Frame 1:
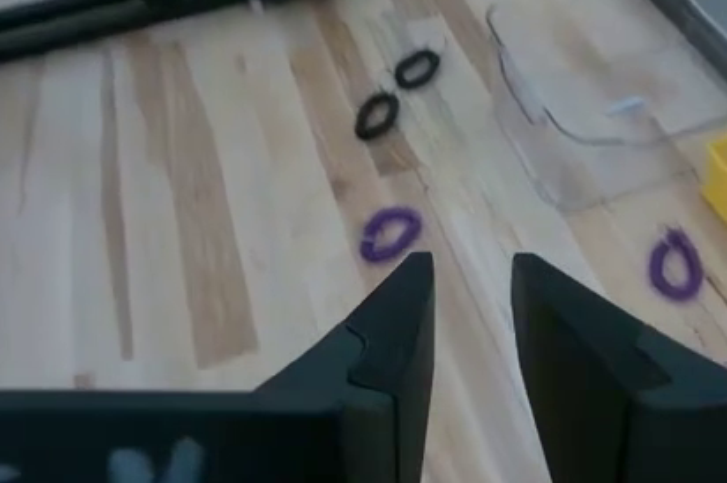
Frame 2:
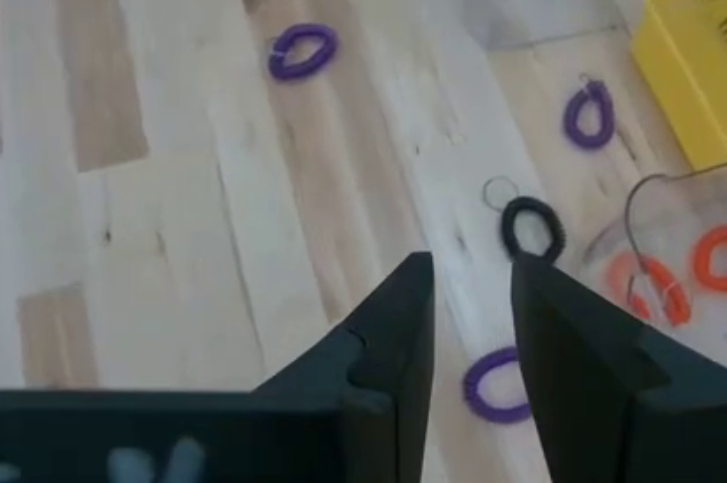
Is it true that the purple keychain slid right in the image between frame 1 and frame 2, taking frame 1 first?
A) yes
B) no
B

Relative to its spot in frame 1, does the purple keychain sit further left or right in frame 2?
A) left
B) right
A

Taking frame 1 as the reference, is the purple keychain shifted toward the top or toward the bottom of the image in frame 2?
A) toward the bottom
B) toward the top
B

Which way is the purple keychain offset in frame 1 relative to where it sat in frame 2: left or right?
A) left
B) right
B

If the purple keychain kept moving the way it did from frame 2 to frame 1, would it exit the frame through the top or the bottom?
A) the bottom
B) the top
A

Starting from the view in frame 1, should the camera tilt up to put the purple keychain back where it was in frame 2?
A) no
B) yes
A

